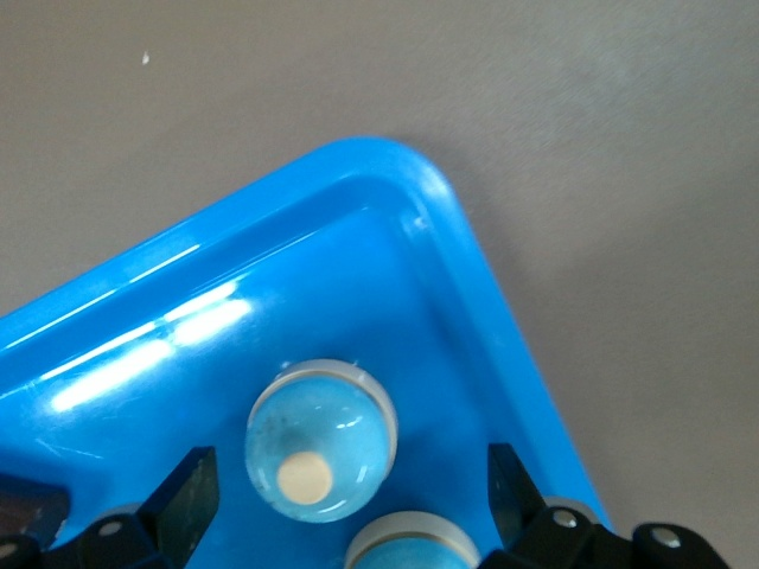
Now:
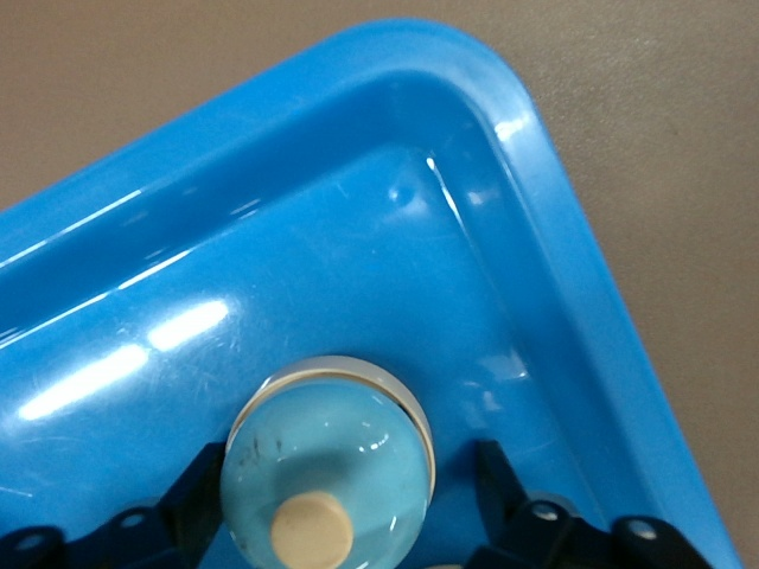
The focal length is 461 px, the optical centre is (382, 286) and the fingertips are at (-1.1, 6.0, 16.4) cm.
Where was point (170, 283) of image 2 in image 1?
[207, 308]
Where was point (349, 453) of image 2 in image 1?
[331, 428]
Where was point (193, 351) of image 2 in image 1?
[225, 354]
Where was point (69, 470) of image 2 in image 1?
[128, 438]
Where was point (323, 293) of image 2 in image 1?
[317, 312]
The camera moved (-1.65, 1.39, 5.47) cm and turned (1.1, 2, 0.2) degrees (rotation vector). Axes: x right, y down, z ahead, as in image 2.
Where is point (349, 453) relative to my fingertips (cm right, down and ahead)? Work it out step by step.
Same point in image 1: (331, 428)
Lens distortion: small
Corrected for the turn = (331, 428) rotated by (-1.1, -2, -0.2) degrees = (315, 439)
Shift in x = 315 − 349 = -34 px
Pixels from centre = 315 − 382 = -67 px
Depth = (focal length × move right − pixels from centre × move ahead) / shift = (461 × (-1.65) − (-67) × 5.47) / (-34) = (-760.65 − (-366.49)) / (-34) = -394.16 / (-34) = 11.6 cm
Right of the camera = (x − centre x) × depth / focal length = (349 − 382) × 11.6 / 461 = -0.8 cm
Down from the camera = (y − centre y) × depth / focal length = (453 − 286) × 11.6 / 461 = 4.2 cm
Offset = (right, down, depth) − fingertips = (-0.8, 4.2, 11.6) − (-1.1, 6.0, 16.4) = (0.3, -1.8, -4.8) cm
Is that point where the fingertips would close? no
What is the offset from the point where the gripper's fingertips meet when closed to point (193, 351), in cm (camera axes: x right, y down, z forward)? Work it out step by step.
Same point in image 1: (225, 354)
Lens distortion: small, but the shift is too small to rely on once the turn is undone
Depth by eye ≈ 14.9 cm
Right of the camera = (x − centre x) × depth / focal length = (193 − 382) × 14.9 / 461 = -6.1 cm
Down from the camera = (y − centre y) × depth / focal length = (351 − 286) × 14.9 / 461 = 2.1 cm
Offset = (right, down, depth) − fingertips = (-6.1, 2.1, 14.9) − (-1.1, 6.0, 16.4) = (-5.0, -3.9, -1.5) cm
Is that point where the fingertips would close? no
